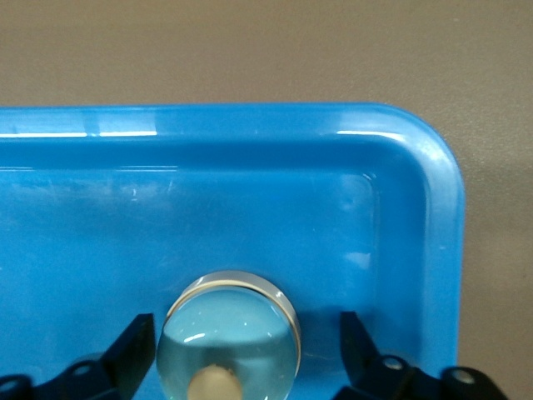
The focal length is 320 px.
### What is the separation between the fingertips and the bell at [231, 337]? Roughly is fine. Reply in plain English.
The bell at [231, 337] is 43 millimeters away.

